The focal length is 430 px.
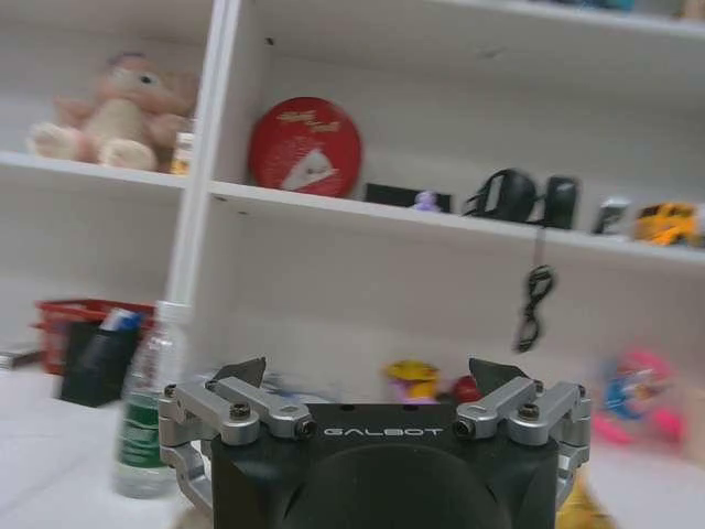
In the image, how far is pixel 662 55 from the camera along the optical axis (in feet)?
2.330

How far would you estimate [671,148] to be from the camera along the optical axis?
879mm

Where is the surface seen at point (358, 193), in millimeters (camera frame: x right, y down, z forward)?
(22, -151, 879)

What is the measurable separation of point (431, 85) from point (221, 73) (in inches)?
17.33

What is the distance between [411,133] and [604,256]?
1.408 feet

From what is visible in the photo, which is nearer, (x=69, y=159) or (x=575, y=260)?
(x=69, y=159)

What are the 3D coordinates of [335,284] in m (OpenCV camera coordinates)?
(-0.025, 0.035, 0.884)

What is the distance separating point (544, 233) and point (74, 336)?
0.697 meters

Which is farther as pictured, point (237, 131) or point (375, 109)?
point (375, 109)

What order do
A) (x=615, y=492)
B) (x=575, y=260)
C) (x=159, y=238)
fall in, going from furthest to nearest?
(x=159, y=238)
(x=575, y=260)
(x=615, y=492)

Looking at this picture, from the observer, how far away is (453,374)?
2.869 ft

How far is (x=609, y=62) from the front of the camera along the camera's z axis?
2.454 feet

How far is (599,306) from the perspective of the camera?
872mm

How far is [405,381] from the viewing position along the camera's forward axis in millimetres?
778

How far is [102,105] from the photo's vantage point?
31.62 inches

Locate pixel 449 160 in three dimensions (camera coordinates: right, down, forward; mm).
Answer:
(210, -221, 886)

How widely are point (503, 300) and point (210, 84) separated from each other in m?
0.669

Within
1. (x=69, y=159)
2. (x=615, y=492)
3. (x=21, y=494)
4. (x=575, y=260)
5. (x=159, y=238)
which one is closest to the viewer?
(x=21, y=494)

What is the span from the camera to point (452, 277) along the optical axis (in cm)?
88.0

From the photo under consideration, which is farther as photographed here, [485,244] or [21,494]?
[485,244]

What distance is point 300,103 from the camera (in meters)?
0.820

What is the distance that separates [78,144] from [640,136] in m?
1.068

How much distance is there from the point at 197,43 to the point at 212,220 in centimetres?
45.6
